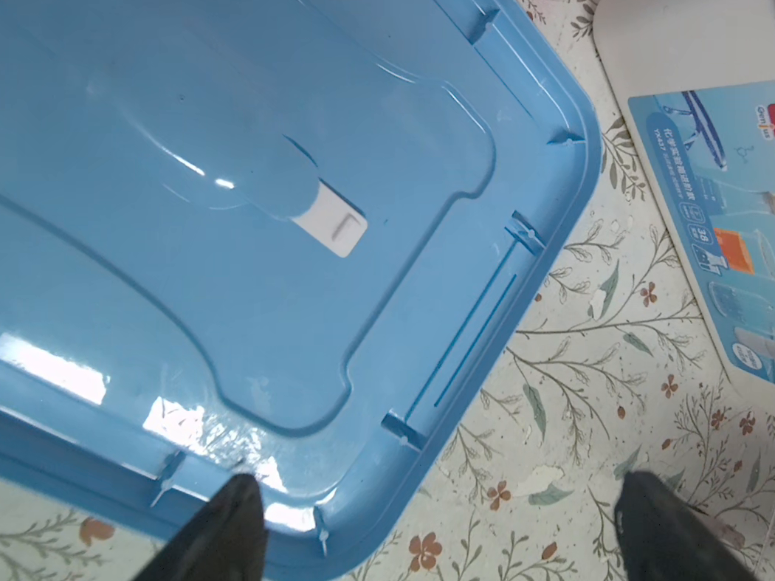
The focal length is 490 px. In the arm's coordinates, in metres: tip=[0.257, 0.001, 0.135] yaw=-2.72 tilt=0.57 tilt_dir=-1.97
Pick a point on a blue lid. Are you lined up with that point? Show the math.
Blue lid: pixel (165, 86)
Going straight down, the gripper lands at: (313, 321)
Offset right in the picture ≈ -0.049 m
Offset up in the picture ≈ 0.088 m
Picture right, in the arm's axes = (cos(yaw), sin(yaw)) = (cos(-2.72), sin(-2.72)) = (-0.912, -0.409)
Picture up, in the arm's axes = (-sin(yaw), cos(yaw)) = (0.409, -0.912)
Move = offset right × picture right + offset up × picture up = -0.049 × (-0.912, -0.409) + 0.088 × (0.409, -0.912) = (0.081, -0.060) m
New position = tip + move = (0.257, 0.001) + (0.081, -0.060) = (0.338, -0.059) m
Distance to move = √(0.081² + (-0.060)²) = 0.101 m
Lined up (within 0.02 m)? 0.101 ≥ 0.02, so no
